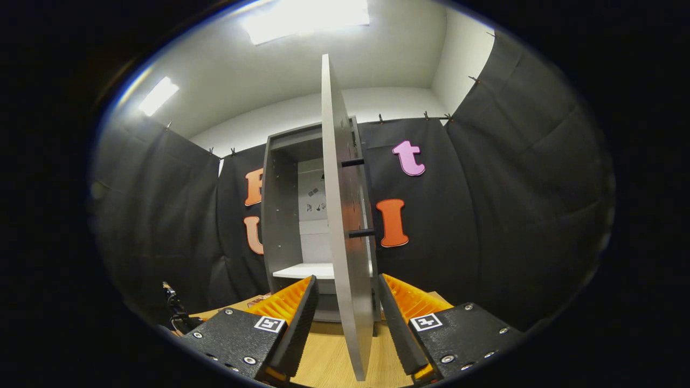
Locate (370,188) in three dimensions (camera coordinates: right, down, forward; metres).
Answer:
(0.141, -0.067, 1.022)

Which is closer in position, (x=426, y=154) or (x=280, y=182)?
(x=280, y=182)

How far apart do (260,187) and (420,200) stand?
1066mm

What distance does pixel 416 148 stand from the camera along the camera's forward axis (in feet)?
3.360

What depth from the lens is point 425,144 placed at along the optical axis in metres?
1.025

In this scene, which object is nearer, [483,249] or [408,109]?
[483,249]

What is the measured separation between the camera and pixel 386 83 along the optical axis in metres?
1.810

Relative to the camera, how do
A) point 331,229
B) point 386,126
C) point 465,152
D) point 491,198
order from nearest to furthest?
point 331,229 < point 491,198 < point 465,152 < point 386,126

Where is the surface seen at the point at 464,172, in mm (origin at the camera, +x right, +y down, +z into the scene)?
(738, -185, 888)

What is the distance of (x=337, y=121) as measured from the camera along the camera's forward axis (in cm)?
22.4

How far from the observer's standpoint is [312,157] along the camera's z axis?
2.869 feet

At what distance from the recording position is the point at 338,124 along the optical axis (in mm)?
224

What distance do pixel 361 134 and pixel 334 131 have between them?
1.061 meters

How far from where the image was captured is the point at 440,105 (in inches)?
66.23

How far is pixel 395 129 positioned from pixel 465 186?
0.649 metres

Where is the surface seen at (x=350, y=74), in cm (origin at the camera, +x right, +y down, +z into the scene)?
(4.5, -175.7, 163.6)

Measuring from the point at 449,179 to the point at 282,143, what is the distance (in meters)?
0.943

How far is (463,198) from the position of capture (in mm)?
853

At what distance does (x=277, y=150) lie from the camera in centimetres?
70.2

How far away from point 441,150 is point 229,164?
165.8 cm

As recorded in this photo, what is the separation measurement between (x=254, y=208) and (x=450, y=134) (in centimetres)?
151.3

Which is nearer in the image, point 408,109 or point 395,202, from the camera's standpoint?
point 395,202

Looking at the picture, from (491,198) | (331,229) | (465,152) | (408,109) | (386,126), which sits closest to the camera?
(331,229)
